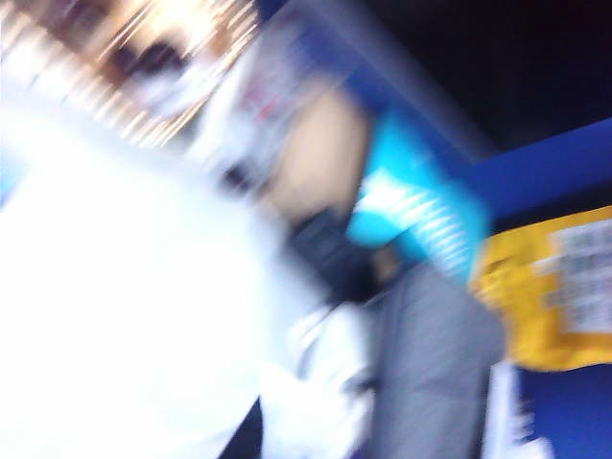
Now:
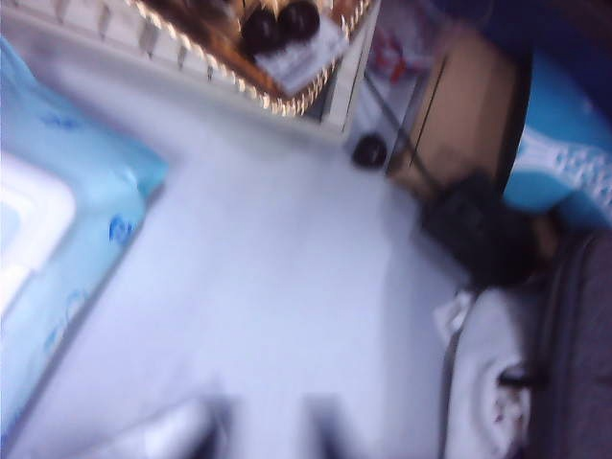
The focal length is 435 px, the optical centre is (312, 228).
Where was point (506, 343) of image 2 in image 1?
[349, 356]
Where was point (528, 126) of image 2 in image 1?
[373, 169]
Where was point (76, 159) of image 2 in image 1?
out of view
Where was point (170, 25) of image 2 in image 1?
[42, 30]
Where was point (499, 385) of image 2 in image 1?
[341, 394]
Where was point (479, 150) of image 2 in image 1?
[335, 186]
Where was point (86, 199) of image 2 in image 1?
out of view
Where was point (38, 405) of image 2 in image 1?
out of view
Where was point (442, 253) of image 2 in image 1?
[300, 275]
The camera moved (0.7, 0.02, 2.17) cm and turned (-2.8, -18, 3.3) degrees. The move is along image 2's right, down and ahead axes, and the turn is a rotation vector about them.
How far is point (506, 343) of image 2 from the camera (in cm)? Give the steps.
Match in image 1: (349, 356)
Lens distortion: small
Corrected for the turn = (349, 356) rotated by (2.8, 18, -3.3) degrees = (501, 336)
Disparity in y = 336 - 343 = -7 px, too small to triangulate
Depth ≈ 32.9 cm
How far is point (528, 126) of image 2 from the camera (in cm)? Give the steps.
Match in image 1: (373, 169)
Lens distortion: small
Corrected for the turn = (373, 169) rotated by (2.8, 18, -3.3) degrees = (520, 132)
Disparity in x = 520 - 528 = -8 px, too small to triangulate
Depth ≈ 38.5 cm
